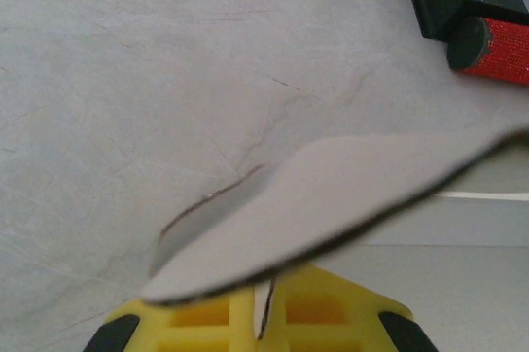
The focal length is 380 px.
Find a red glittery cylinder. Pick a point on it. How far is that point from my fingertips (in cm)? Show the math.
Where the fingertips would meet: pixel (257, 274), depth ≈ 9.3 cm
Red glittery cylinder: pixel (489, 48), depth ≈ 25.0 cm
Forward = object depth - fingertip depth = 25.0 - 9.3 = 15.7 cm
Right of the fingertips ≈ 15.5 cm
Down from the fingertips ≈ -8.9 cm
Total distance = √(forward² + right² + down²) = √(15.7² + 15.5² + (-8.9)²) = 23.8 cm
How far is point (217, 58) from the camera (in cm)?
22.8
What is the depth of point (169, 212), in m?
0.177
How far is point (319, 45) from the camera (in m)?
0.256
